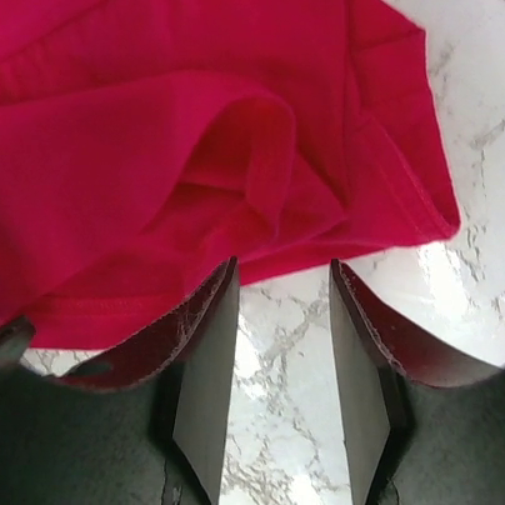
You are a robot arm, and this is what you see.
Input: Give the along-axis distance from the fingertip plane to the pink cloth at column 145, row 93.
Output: 7.1 cm or so.
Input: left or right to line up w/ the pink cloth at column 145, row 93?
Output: Going by the photo, left.
